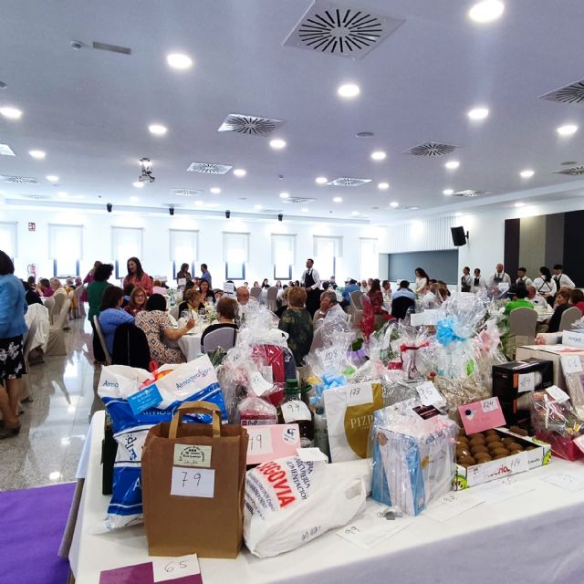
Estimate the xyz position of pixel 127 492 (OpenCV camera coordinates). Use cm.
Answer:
(-38, 47, 108)

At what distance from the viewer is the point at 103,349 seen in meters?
4.36

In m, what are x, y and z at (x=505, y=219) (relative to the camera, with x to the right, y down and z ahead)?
(5.84, -1.98, 12.69)

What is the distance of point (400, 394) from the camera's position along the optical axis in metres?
1.54

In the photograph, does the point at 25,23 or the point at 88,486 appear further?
the point at 25,23

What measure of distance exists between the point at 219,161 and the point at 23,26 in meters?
4.63

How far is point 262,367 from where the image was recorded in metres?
1.65

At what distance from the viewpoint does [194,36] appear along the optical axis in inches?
140

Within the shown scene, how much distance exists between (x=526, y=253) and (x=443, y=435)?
12452mm

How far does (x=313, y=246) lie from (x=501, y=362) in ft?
52.7

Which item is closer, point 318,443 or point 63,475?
point 318,443

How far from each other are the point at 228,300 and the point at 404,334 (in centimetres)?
198

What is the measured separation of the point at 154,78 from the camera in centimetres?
440

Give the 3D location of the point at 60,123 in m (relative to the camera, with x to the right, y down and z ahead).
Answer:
(-2.98, -2.17, 5.98)

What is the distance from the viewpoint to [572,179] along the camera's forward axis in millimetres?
9555

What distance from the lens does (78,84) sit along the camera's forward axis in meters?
4.63

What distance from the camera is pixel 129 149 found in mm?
7227

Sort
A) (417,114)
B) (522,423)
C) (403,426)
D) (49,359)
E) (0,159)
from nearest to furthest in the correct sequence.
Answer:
(403,426) < (522,423) < (417,114) < (49,359) < (0,159)

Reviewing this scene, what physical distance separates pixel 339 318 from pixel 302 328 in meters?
0.33

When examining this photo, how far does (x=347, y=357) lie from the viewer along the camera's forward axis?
1.81 metres

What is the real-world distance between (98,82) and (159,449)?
4589 mm

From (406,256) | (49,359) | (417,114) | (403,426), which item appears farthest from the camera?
(406,256)

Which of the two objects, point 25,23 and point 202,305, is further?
point 202,305
